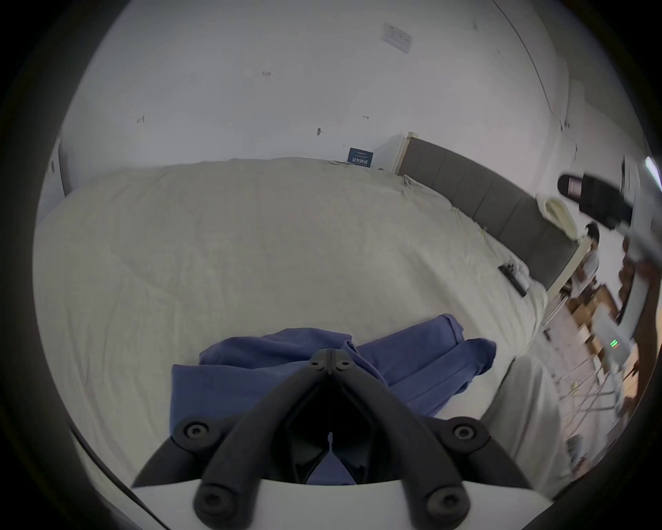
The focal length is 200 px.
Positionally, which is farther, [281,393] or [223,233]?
[223,233]

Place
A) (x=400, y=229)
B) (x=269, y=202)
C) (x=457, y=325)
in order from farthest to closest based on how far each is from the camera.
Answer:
(x=400, y=229)
(x=269, y=202)
(x=457, y=325)

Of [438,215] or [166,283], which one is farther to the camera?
[438,215]

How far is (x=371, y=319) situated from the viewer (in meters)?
0.282

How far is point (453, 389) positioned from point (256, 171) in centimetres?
84.2

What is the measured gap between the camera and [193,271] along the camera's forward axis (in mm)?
254

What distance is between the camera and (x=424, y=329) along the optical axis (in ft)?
0.833

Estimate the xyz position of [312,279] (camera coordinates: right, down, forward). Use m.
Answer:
(-0.031, 0.022, 0.310)

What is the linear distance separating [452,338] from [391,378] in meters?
0.127

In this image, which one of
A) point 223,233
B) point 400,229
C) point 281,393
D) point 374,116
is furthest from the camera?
point 374,116

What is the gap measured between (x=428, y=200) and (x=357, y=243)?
65.3cm

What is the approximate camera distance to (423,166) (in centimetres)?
98.1

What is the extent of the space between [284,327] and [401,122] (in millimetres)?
1414

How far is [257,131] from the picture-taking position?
31.55 inches

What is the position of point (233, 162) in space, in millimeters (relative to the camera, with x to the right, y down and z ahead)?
(-451, -480, 752)

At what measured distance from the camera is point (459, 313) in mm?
341

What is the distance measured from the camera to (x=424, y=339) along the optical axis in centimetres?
24.3

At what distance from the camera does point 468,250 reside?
0.557 meters

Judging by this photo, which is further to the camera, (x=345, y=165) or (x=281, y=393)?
(x=345, y=165)

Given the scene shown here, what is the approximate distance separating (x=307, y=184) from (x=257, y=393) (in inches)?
24.72

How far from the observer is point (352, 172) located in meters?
0.905

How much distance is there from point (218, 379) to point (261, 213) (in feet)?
1.191

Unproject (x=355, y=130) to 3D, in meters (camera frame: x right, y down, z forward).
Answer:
(0.143, -0.810, 0.992)
